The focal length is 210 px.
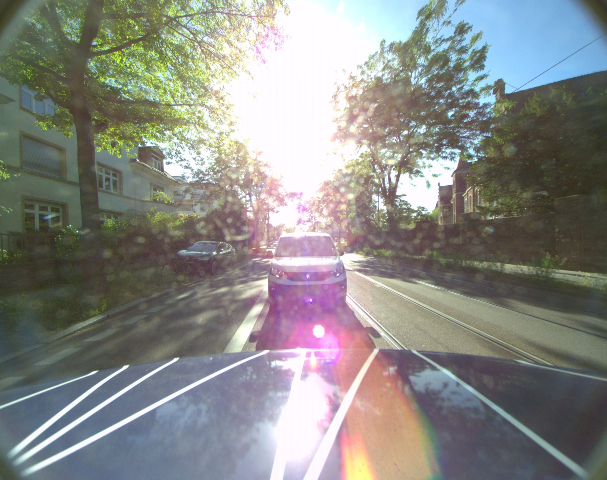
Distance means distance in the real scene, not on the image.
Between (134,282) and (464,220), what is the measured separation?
16.3 m

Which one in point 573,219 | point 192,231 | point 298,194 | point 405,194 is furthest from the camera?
point 405,194

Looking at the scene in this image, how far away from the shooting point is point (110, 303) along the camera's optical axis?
5290 mm

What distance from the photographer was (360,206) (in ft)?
135

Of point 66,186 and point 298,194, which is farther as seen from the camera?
point 298,194

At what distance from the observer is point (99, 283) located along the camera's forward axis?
17.6 feet

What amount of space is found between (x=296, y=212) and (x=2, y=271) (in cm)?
6825

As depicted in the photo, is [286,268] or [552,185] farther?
[552,185]

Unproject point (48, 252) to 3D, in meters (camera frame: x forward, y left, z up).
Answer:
(7.11, 8.55, -0.34)

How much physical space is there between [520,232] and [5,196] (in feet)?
78.0

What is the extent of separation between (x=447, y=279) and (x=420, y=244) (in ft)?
32.0

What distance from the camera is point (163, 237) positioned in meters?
13.9

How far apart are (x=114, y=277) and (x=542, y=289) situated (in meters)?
12.4

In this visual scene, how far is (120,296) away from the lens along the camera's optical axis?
18.6 ft

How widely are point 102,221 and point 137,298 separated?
13.3m

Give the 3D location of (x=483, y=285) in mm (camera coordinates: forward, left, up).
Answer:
(7498, -6291, -1503)

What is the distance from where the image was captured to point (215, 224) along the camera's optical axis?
26880 millimetres

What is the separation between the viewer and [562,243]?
8189 millimetres

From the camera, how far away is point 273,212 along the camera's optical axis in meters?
46.4

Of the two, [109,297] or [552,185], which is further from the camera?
[552,185]

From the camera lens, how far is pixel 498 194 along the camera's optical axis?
53.1ft

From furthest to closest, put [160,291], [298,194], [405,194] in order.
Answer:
[405,194] → [298,194] → [160,291]

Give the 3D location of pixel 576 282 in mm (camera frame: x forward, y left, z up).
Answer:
(6808, -8669, -1275)
